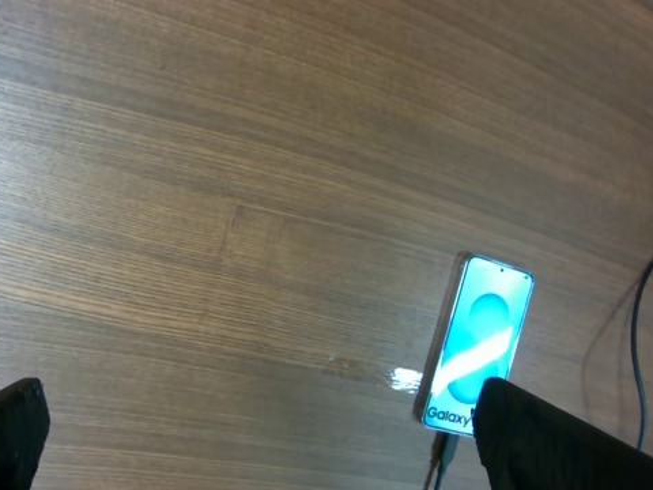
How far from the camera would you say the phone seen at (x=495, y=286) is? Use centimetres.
Close to 36.7 cm.
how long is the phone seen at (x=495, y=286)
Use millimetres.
Best guess, 146 mm.
